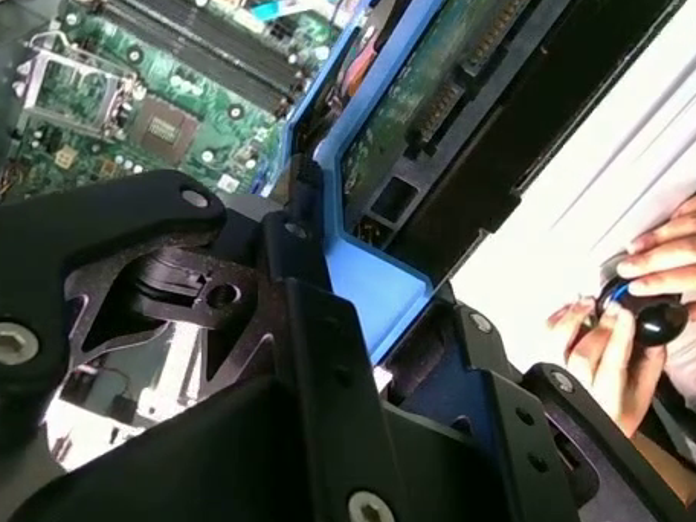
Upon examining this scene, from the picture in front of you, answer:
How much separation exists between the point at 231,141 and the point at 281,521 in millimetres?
383

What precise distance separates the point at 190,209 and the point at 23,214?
0.029 m

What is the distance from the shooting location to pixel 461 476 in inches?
3.47

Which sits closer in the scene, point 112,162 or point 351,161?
point 351,161

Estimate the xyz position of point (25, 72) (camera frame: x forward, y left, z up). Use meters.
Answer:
(0.371, 0.205, 0.120)

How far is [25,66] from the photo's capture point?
1.207 feet

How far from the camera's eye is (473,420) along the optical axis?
102 millimetres

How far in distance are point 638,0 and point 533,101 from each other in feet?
0.078

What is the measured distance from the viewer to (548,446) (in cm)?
9.5

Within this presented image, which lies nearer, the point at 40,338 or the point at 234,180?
the point at 40,338

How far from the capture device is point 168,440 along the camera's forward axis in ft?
0.225

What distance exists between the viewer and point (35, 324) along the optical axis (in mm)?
68

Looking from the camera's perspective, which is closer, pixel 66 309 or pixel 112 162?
pixel 66 309

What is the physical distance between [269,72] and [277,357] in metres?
0.340

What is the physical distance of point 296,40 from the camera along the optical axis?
0.389 m

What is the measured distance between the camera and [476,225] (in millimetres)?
131

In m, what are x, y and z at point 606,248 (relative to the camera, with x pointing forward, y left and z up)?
(0.496, -0.208, 0.011)
